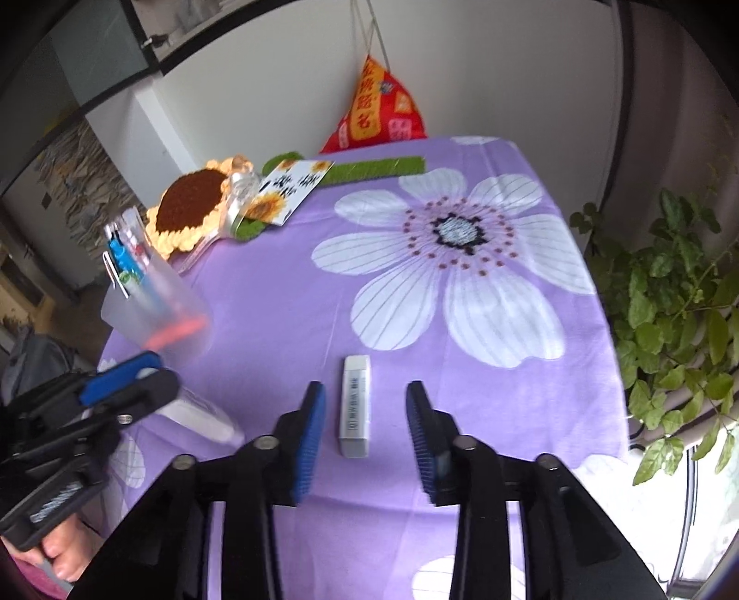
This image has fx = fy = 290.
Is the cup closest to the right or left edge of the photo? left
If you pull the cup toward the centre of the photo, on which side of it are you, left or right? right
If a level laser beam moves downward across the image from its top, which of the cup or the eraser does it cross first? the cup
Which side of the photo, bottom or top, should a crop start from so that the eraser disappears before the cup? bottom
